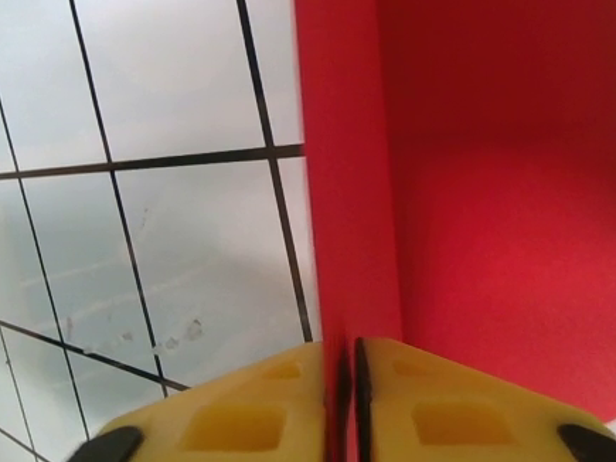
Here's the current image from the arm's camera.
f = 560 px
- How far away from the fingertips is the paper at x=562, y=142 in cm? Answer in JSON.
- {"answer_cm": 6.0}
